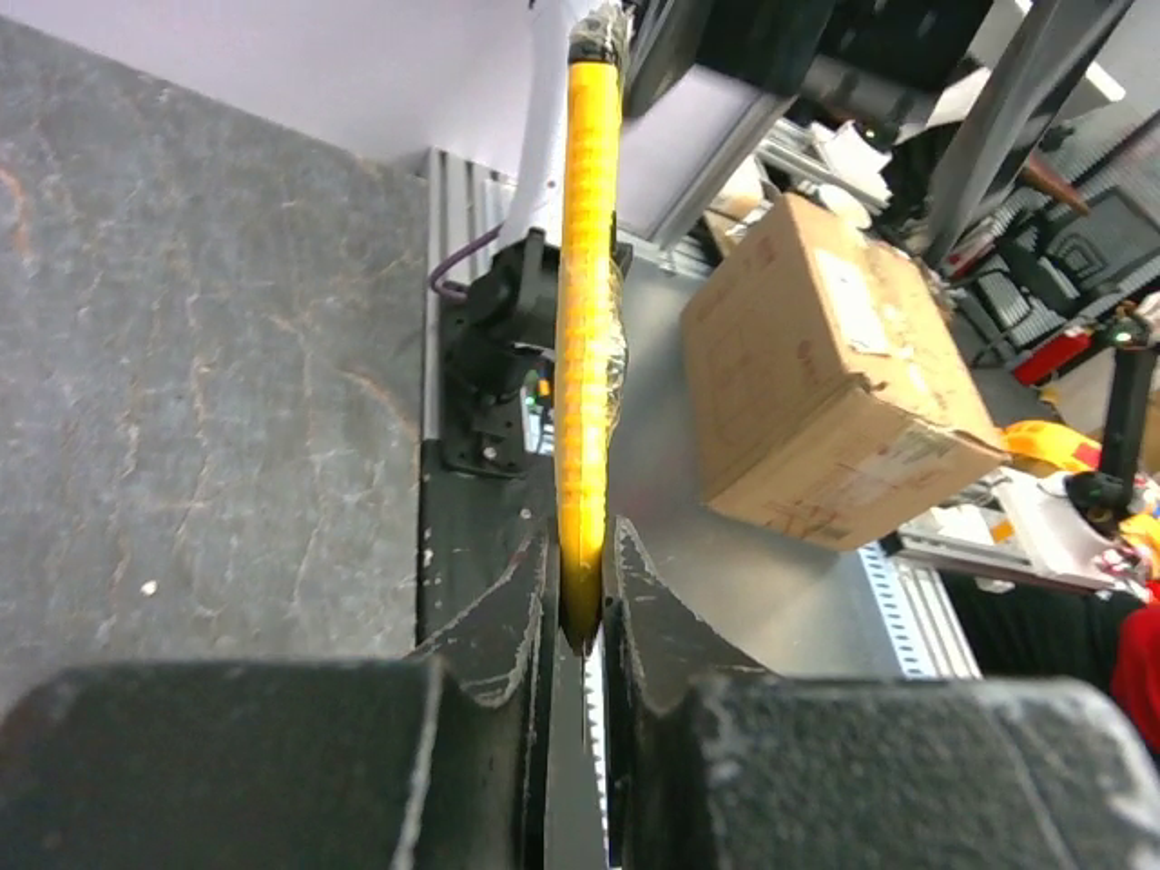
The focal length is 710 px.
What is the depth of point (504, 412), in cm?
58.4
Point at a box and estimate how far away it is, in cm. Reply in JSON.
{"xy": [840, 412], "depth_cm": 54.0}
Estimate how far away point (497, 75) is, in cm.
70.7
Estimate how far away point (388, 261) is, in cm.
62.5
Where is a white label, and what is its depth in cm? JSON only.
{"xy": [856, 312], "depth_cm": 59.8}
